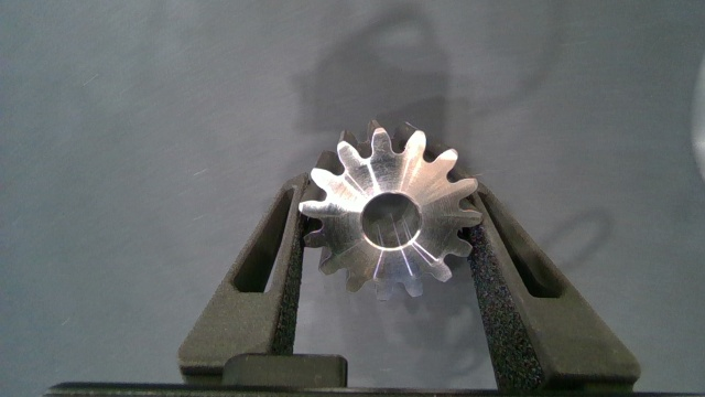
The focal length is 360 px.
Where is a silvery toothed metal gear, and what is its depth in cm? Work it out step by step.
Location: (392, 216)
Edges: (366, 280), (418, 130)
Size in pixels = √((418 - 366)² + (280 - 130)²) = 159 px
Real size ≈ 4.4 cm
Distance from the camera = focal length × real size / size in pixels = 360 × 4.4 / 159 = 10.0 cm
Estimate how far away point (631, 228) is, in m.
0.157
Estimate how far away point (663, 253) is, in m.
0.160
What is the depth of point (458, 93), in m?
0.142
